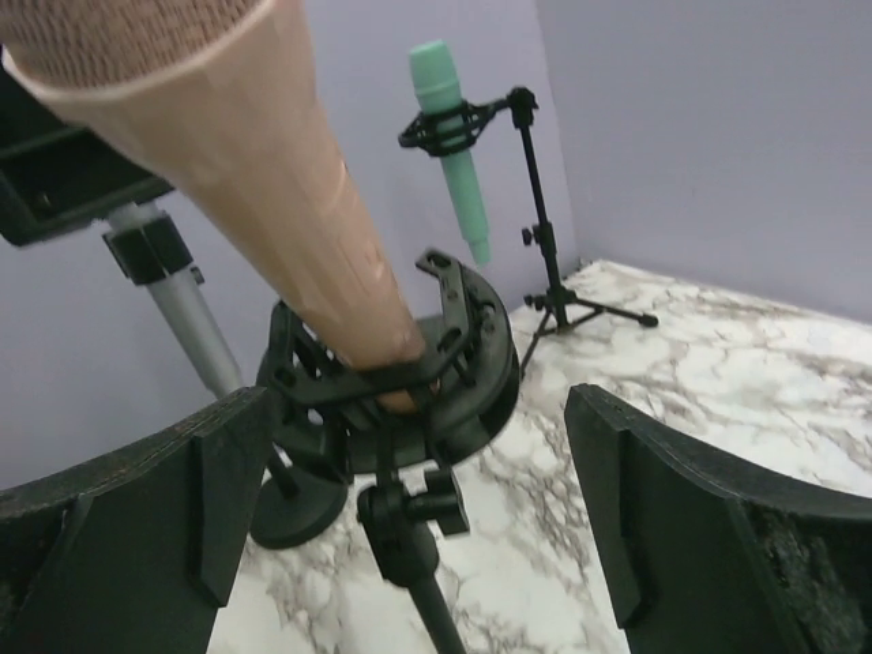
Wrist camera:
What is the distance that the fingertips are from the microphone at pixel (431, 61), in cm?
43.5 cm
